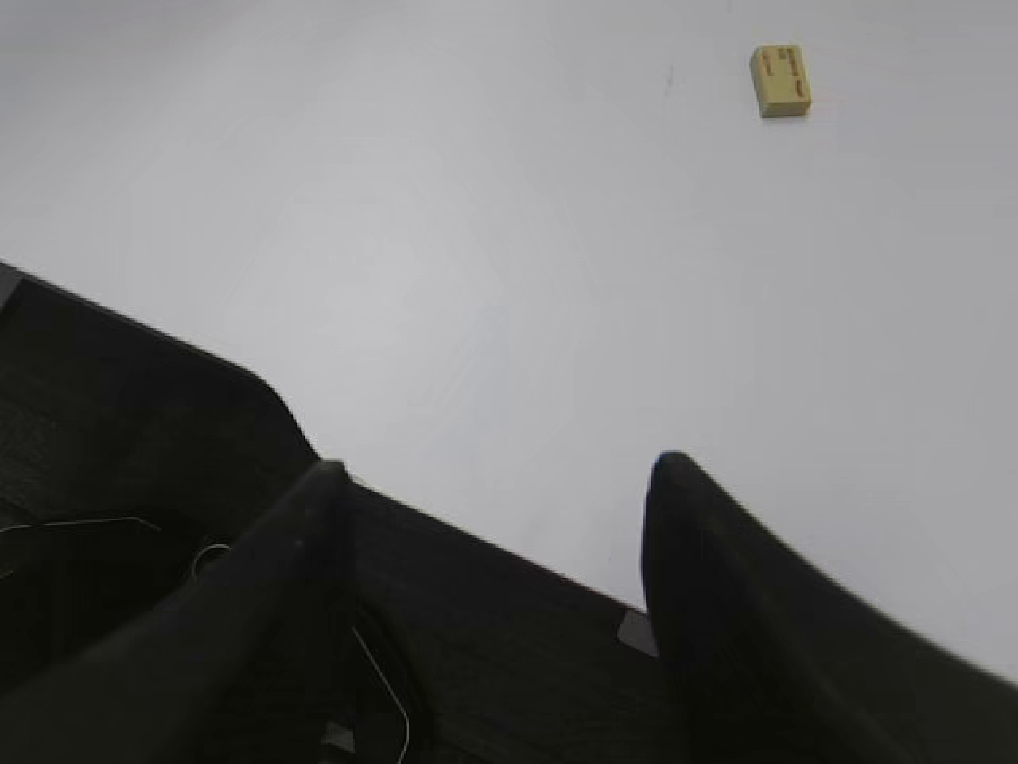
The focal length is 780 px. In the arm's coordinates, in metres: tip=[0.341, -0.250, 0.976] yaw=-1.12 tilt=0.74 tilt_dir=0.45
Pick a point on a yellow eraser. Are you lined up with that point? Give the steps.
Yellow eraser: at (780, 70)
Going straight down, the gripper lands at: (498, 597)
Gap right in the picture ≈ 0.133 m
Gap up in the picture ≈ 0.221 m
Picture right, in the arm's axes = (cos(yaw), sin(yaw)) = (cos(-1.12), sin(-1.12)) = (0.436, -0.900)
Picture up, in the arm's axes = (-sin(yaw), cos(yaw)) = (0.900, 0.436)
Move = gap right × picture right + gap up × picture up = 0.133 × (0.436, -0.900) + 0.221 × (0.900, 0.436) = (0.257, -0.023) m
New position = tip + move = (0.341, -0.250) + (0.257, -0.023) = (0.598, -0.273) m
Length of the move = √(0.257² + (-0.023)²) = 0.258 m
Lined up (within 0.02 m)? 0.258 ≥ 0.02, so no
